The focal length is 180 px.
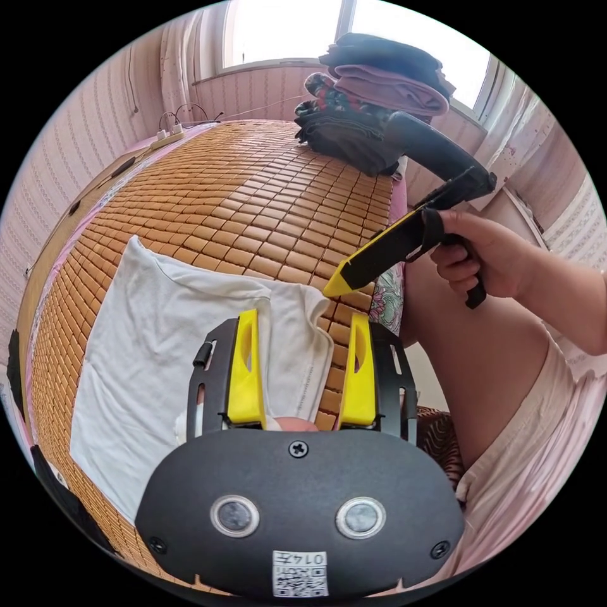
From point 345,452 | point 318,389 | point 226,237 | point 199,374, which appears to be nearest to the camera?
point 345,452

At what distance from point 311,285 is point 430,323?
175 mm

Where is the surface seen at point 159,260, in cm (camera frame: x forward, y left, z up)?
(19.0, 20.4, 6.7)

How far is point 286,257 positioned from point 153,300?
18.1 cm

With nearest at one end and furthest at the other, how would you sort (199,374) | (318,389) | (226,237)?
(199,374), (318,389), (226,237)

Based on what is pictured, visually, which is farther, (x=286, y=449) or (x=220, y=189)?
(x=220, y=189)

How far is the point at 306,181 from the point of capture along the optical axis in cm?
29.5

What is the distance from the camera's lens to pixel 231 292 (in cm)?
18.6

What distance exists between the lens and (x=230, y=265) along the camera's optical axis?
212mm

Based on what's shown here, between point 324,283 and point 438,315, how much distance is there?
163mm

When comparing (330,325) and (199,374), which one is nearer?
(199,374)

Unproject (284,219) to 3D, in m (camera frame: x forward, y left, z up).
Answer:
(0.248, 0.033, 0.135)

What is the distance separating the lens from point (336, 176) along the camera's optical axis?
12.32 inches

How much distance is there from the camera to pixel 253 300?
0.185 m

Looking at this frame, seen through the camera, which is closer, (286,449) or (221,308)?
(286,449)

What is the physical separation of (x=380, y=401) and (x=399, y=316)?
0.204 metres

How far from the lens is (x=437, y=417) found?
260 mm

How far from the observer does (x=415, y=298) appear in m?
0.236

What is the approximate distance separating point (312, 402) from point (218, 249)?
224mm

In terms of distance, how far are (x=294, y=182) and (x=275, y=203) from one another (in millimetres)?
82

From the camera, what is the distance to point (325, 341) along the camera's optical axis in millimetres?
185

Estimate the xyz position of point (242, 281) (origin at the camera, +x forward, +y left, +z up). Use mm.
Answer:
(185, 70, 30)

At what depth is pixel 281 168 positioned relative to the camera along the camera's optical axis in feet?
1.029
